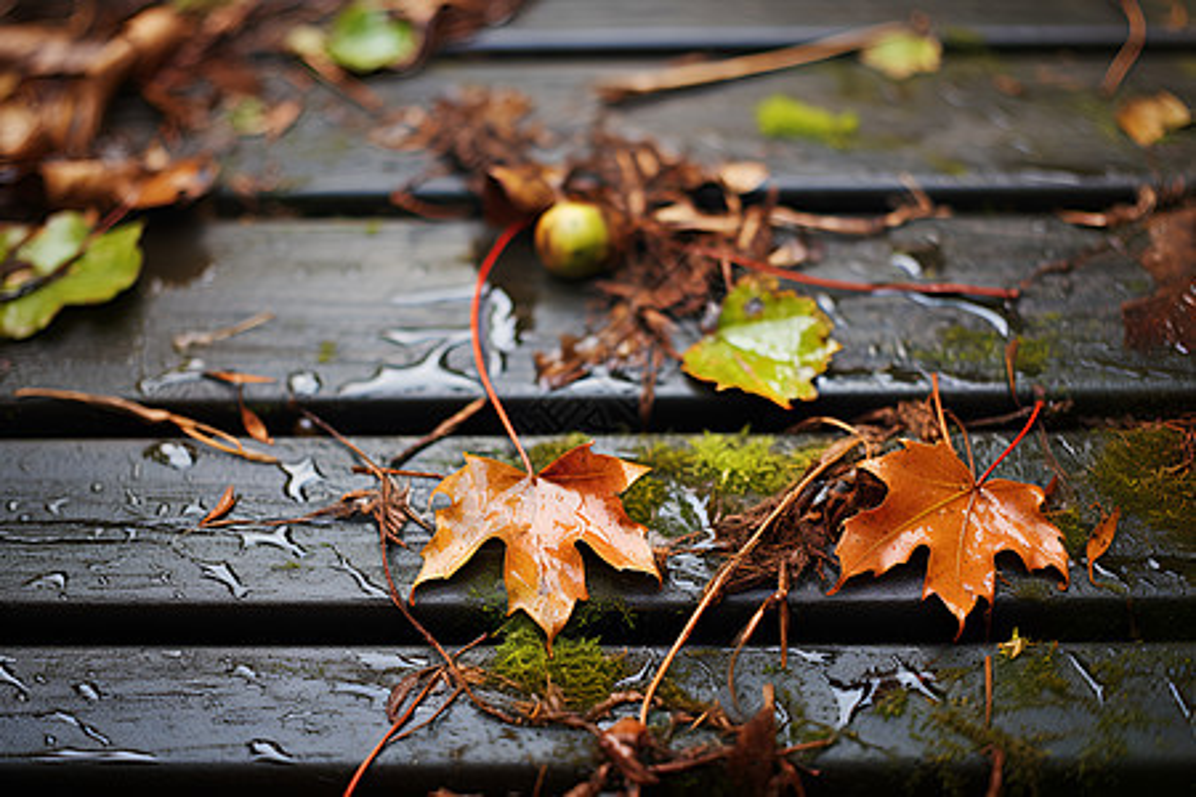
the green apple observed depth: 30.3 cm
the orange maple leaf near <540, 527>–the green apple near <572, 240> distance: 9.6 cm
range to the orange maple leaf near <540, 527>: 24.8 cm
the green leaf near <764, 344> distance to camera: 28.6 cm
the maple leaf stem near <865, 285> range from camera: 31.0 cm
